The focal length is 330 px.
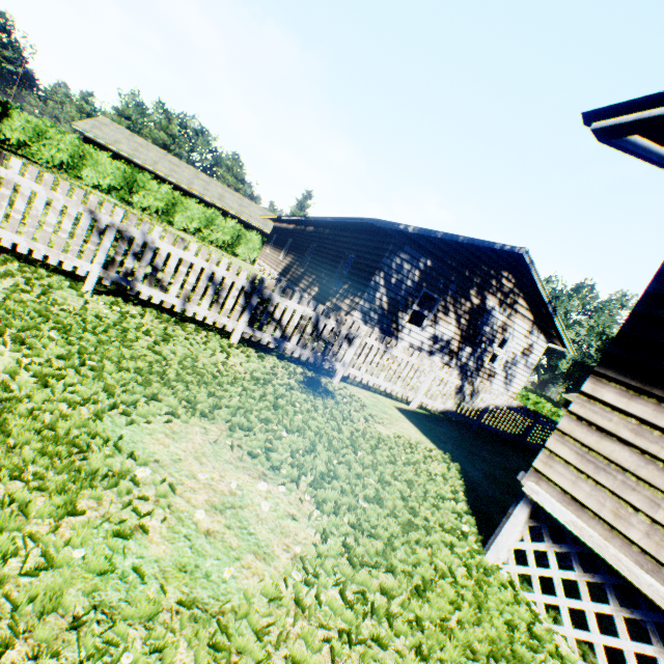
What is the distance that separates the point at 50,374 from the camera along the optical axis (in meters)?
2.99

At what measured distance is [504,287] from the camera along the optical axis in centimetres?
1384

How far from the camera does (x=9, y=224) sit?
15.8 ft

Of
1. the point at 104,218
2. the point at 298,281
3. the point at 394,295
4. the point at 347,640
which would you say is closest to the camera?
the point at 347,640

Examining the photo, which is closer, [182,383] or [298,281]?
[182,383]

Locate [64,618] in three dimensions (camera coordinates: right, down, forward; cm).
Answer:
(-122, 131, 152)

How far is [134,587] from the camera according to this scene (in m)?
1.78

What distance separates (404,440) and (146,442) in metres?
4.43

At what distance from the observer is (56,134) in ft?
78.5

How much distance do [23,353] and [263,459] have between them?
2478 mm

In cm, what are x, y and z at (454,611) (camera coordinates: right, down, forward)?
(97, 221, 263)

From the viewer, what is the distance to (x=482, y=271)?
1315 centimetres

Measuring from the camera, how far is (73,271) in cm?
581

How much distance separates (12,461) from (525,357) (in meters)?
17.6

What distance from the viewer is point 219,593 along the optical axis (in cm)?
197

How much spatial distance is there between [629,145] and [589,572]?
13.3 feet

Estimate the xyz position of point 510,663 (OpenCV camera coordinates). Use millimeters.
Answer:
(1321, 2447, 2451)

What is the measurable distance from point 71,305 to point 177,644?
14.9ft

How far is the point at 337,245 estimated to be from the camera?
1525 cm

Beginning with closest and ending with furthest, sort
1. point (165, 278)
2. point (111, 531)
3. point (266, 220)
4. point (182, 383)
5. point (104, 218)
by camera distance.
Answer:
point (111, 531) < point (182, 383) < point (104, 218) < point (165, 278) < point (266, 220)

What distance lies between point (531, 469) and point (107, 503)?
3.94m

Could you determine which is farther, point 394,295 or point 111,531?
point 394,295

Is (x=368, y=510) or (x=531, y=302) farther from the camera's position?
(x=531, y=302)
